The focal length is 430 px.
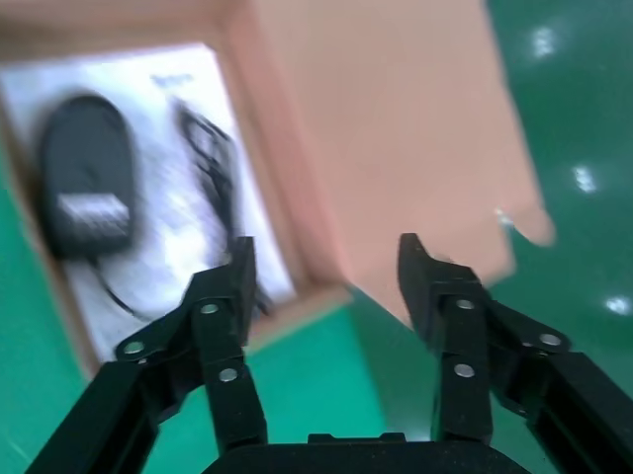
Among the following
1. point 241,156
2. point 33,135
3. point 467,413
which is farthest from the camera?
point 241,156

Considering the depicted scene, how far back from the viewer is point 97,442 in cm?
7.4

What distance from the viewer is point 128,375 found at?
9.0 centimetres

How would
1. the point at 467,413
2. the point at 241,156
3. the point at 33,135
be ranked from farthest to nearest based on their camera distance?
the point at 241,156
the point at 33,135
the point at 467,413

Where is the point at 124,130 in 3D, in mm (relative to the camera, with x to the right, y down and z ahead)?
(-140, -77, 309)

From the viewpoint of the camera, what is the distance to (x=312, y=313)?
1.197ft

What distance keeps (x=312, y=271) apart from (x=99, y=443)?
0.997ft

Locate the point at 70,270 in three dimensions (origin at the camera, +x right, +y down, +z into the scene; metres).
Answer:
(-0.167, 0.022, 0.285)

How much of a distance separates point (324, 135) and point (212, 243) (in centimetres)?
12.2

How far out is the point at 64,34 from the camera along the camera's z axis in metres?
0.298

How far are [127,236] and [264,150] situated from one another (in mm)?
134

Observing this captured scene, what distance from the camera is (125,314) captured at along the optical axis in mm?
300

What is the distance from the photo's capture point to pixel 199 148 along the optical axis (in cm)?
34.5

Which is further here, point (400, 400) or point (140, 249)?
point (400, 400)

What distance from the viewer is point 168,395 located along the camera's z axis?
10.3 centimetres

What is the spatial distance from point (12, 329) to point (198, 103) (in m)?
0.212

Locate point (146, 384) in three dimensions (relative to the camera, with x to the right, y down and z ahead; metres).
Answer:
(-0.038, 0.033, 0.094)

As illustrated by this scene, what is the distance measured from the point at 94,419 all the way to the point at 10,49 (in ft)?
1.004

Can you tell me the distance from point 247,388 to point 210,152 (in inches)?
11.44

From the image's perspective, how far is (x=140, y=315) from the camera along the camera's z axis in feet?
1.005

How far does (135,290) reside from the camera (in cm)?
30.7

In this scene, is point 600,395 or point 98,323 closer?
point 600,395

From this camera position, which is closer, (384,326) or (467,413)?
(467,413)
